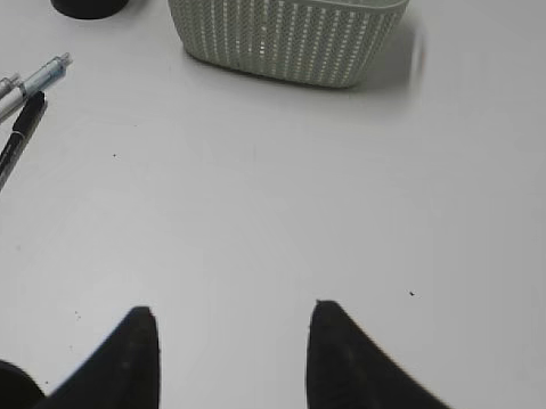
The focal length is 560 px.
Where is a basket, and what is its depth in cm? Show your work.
Position in the image: (309, 31)
Edge pixels: (178, 33), (389, 33)
Span in pixels = 389 - 178 = 211 px
True span ≈ 17.7 cm
Distance from the camera = focal length × true span / span in pixels = 560 × 17.7 / 211 = 47.0 cm
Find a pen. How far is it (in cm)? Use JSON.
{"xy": [25, 124], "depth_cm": 44.1}
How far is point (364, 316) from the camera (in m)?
0.365
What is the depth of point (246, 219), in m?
0.406
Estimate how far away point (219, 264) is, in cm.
38.3
